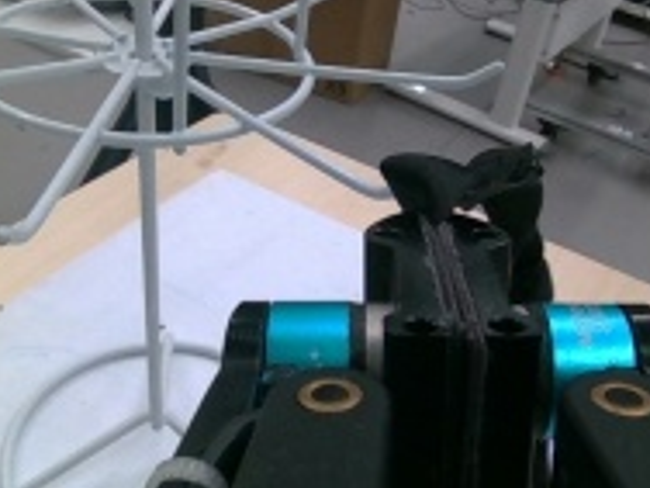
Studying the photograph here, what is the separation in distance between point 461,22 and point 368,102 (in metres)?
0.788

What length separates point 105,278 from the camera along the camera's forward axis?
0.444 m

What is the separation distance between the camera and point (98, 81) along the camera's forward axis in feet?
6.537

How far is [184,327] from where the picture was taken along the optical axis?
42.0 cm

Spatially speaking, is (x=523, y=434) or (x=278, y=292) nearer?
(x=523, y=434)

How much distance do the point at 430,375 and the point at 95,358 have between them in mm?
333

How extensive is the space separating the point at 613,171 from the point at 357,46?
77.0 cm

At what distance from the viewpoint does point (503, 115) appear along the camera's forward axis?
78.81 inches

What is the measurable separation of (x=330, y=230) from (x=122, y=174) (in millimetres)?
168

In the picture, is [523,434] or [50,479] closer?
[523,434]

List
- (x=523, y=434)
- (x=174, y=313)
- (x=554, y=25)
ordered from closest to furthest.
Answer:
1. (x=523, y=434)
2. (x=174, y=313)
3. (x=554, y=25)

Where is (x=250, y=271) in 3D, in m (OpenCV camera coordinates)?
(-0.045, 0.017, 0.465)

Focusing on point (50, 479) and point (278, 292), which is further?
point (278, 292)

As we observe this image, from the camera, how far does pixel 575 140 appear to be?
2079 millimetres

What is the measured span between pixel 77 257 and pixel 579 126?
1794 millimetres

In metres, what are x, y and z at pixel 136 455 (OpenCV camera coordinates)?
(-0.087, 0.098, 0.352)

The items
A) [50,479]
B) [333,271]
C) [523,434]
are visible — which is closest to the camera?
[523,434]

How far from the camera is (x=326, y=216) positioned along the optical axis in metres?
0.524

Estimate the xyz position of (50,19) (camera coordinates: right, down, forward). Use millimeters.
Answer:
(-773, -634, 2145)

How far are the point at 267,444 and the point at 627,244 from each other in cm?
178.0

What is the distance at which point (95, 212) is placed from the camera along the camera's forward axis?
0.524m

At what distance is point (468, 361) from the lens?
81mm

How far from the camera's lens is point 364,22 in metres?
2.036
